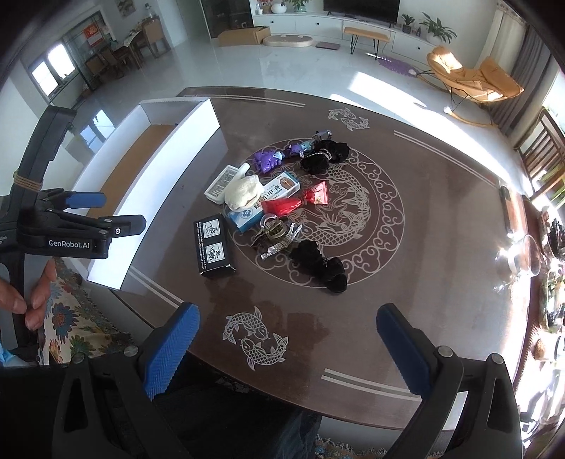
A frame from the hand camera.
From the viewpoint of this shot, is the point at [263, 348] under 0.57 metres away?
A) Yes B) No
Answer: A
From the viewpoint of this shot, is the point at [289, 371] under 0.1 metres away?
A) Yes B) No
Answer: B
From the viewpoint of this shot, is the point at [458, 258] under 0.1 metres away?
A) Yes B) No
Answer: B
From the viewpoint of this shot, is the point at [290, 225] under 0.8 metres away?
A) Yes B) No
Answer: A
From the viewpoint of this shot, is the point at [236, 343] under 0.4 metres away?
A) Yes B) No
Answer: A
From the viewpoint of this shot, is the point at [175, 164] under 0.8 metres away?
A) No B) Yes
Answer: B
